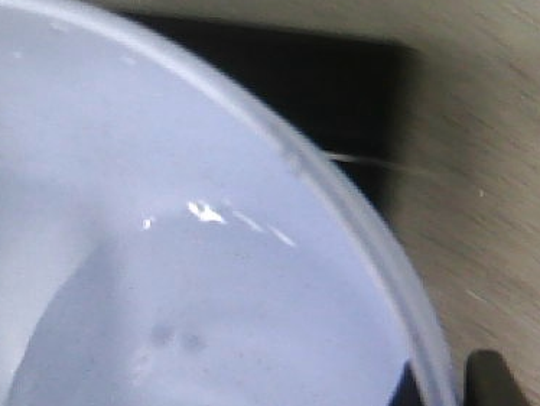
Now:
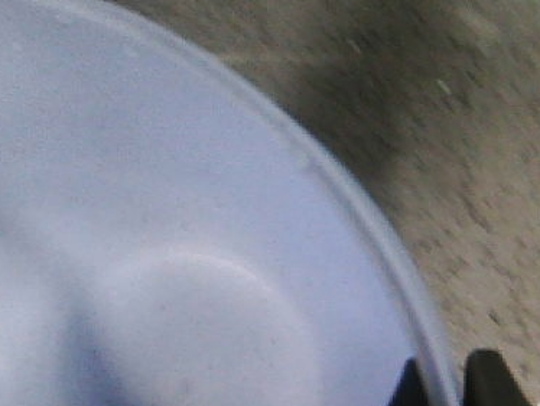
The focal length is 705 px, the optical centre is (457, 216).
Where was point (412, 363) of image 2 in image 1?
on the gripper
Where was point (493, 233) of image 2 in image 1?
out of view
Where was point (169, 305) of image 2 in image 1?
out of view
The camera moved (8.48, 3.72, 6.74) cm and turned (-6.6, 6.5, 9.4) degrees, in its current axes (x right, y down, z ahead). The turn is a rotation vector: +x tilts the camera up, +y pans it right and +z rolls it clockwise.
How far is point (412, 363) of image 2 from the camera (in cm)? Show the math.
In image 1: it moves with the camera, so can't triangulate
Depth by eye ≈ 11.0 cm
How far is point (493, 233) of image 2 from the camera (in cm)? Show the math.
In image 1: out of view, so can't triangulate
Depth by eye ≈ 21.8 cm
